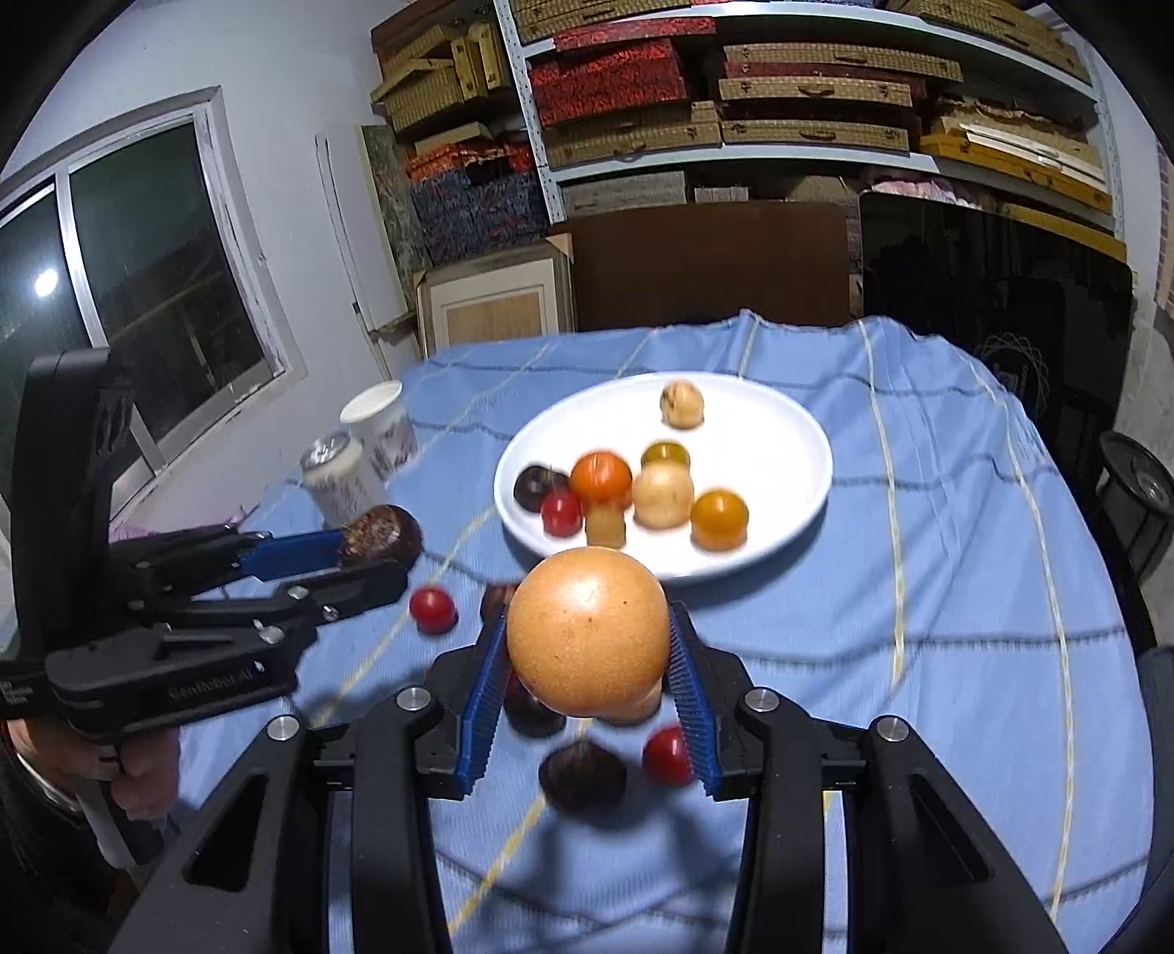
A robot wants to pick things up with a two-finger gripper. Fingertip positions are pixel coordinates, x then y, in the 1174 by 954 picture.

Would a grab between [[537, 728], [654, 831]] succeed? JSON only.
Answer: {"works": false, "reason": "blocked"}

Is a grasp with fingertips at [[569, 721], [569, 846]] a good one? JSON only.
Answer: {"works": false, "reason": "blocked"}

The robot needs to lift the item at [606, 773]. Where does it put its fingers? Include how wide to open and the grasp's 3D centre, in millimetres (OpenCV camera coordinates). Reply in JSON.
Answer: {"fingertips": [[537, 818], [635, 743]], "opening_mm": 61, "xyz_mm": [-2, 134, 186]}

